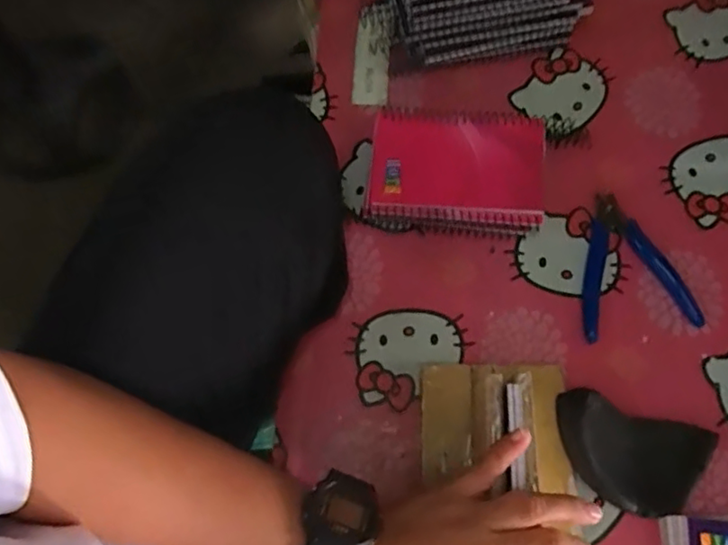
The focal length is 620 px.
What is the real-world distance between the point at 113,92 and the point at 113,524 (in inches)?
57.03

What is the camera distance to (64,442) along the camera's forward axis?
305mm

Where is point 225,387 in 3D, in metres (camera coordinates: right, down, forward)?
(-0.086, 0.071, 0.382)

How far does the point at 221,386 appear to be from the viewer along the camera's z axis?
0.380 meters

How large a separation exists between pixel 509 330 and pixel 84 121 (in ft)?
4.890

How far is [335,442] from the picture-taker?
440 millimetres

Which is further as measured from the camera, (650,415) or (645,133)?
(645,133)

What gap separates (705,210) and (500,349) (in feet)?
0.666

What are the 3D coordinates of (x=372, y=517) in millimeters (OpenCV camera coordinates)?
(4, 134, 336)

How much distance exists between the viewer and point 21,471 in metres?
0.293

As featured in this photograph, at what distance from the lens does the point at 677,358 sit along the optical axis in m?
0.450

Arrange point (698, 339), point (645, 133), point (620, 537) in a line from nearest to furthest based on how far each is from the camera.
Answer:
point (620, 537) < point (698, 339) < point (645, 133)

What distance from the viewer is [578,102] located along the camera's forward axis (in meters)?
0.529

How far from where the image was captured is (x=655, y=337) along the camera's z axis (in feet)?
1.498

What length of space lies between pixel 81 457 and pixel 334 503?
132 millimetres

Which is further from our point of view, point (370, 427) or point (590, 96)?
point (590, 96)

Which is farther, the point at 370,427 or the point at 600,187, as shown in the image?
the point at 600,187

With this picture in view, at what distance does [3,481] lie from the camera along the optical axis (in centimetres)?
28.3

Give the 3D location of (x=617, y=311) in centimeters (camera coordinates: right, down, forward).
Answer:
(19.3, 3.0, 46.6)

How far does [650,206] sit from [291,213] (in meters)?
0.300

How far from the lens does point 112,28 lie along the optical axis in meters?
1.516

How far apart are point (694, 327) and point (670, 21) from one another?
284mm

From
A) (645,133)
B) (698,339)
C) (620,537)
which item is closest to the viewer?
(620,537)
